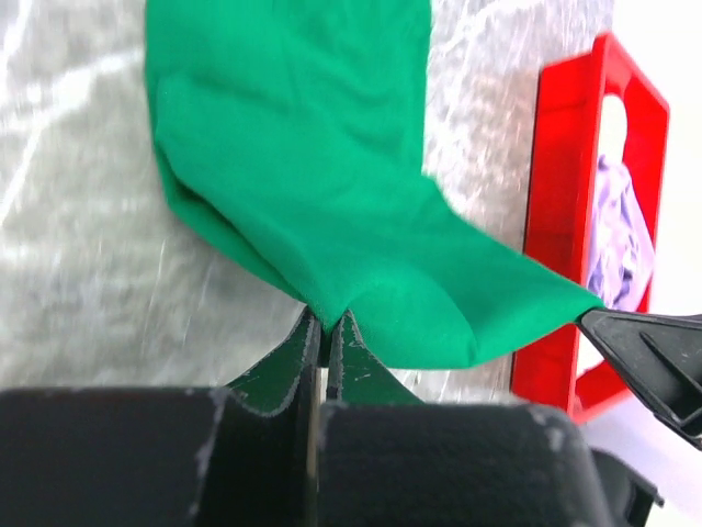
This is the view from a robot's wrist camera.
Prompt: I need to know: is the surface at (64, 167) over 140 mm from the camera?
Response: yes

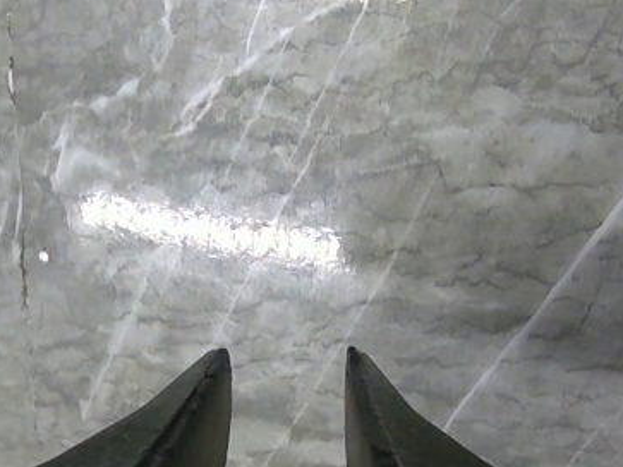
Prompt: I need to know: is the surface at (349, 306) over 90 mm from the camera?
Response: yes

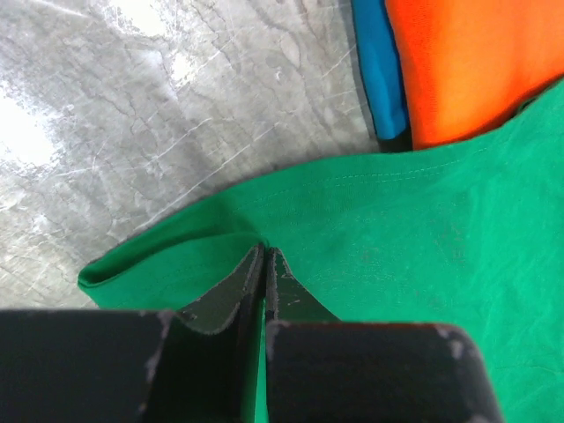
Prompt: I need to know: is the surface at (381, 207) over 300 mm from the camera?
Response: no

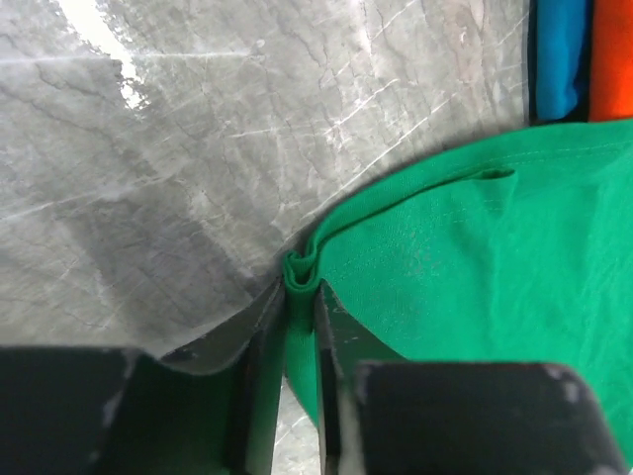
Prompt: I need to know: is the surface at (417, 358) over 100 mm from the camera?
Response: yes

